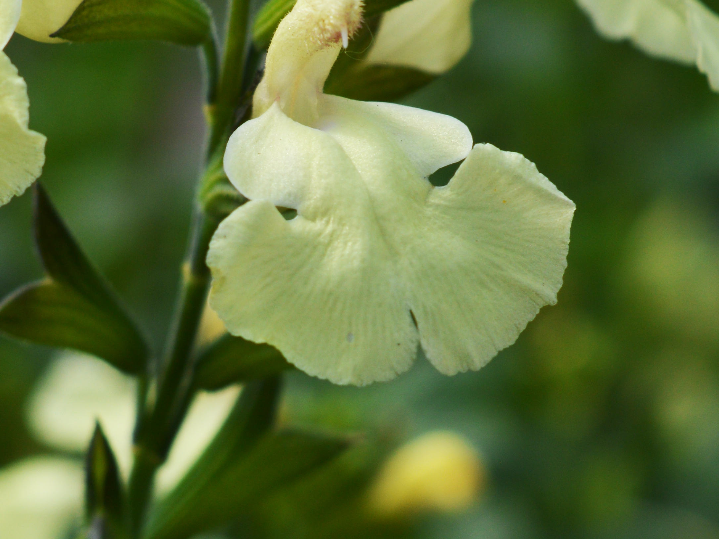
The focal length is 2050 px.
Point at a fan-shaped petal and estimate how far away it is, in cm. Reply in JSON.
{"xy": [383, 243], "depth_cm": 9.6}
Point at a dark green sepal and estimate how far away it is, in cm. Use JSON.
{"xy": [69, 302], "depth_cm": 11.2}
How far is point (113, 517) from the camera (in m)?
0.112
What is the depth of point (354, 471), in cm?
15.1
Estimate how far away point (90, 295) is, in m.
0.112
